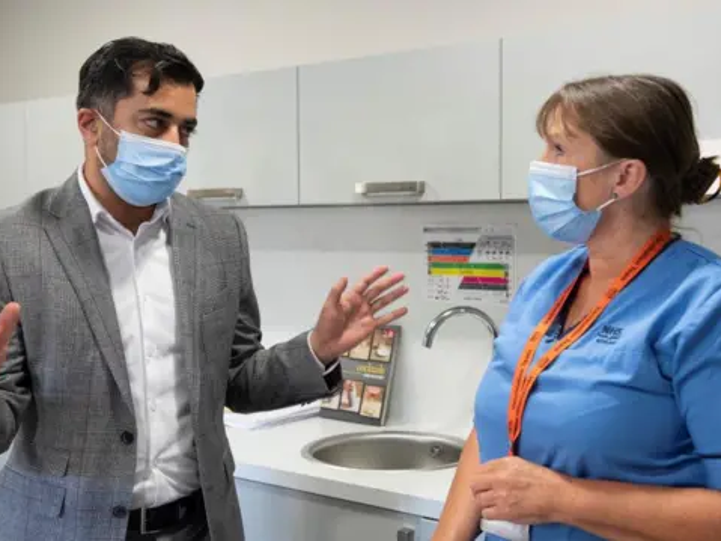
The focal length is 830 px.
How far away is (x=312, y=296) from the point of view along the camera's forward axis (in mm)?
2856

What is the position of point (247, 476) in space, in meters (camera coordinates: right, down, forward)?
(-0.29, 0.54, 2.15)

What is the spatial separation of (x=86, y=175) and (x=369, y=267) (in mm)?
1283

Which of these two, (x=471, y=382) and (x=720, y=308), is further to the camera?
(x=471, y=382)

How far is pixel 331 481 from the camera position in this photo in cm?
199

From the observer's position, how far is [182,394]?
1.51m

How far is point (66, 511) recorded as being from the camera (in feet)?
4.57

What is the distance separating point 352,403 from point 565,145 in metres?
1.56

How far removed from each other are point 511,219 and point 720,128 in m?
0.74

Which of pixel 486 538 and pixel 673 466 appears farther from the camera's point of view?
pixel 486 538

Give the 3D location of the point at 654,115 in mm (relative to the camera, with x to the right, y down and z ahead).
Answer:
(426, -225, 1206)

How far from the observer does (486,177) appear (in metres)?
2.10

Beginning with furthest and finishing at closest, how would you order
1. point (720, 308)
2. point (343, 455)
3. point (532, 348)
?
point (343, 455) → point (532, 348) → point (720, 308)

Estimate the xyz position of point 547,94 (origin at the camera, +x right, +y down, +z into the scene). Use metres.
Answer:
(0.45, -0.42, 1.99)

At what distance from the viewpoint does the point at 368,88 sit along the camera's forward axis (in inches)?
89.4

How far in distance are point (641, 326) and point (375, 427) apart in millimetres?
1536

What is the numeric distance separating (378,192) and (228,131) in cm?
59

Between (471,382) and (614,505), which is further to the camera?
(471,382)

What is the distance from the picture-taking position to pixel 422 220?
2609 mm

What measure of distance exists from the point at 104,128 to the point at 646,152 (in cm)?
96

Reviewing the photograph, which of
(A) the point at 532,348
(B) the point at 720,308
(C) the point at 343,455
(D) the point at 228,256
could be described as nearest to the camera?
(B) the point at 720,308

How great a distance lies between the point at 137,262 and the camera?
1.53m

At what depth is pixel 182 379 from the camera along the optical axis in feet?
4.95
